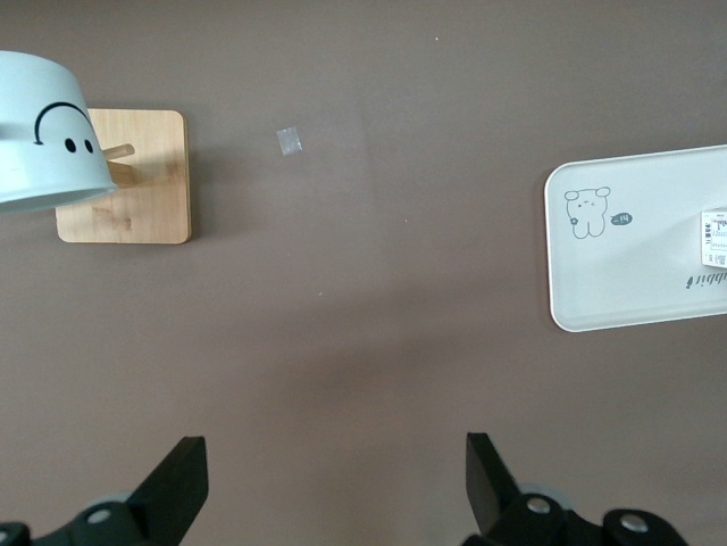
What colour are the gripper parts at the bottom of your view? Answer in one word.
Black
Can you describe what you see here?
I see a brownish-grey surface with a pale cup hanging upside down on a wooden stand, a white tray with a small box on it, a little pale scrap, and two black gripper parts at the bottom edge.
Which one is deeper in the image, the rack @ <142, 193> or the cup @ <40, 132>? Tell me briefly.
The rack is the farther one.
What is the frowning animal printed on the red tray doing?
The tray isn't red; it's white.
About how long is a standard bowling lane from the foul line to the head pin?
It is about 18 metres, or 60 feet, long.
Distance of the spot at pixel <152, 27> from the lens in millimetres? Roughly is fine. Tell me briefly.
Close to 520 millimetres.
How much distance separates the camera from the spot at pixel <272, 67> in millimetres? Roughly is fine. Tell me briefly.
Its depth is about 530 millimetres.
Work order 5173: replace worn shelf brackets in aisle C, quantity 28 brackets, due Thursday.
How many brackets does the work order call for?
28 brackets
Measure the straight-line distance from the spot at pixel <84, 160> to the rack @ <142, 193>. (in millimetres) Roughly is fine. Tell me briefly.
About 265 millimetres.
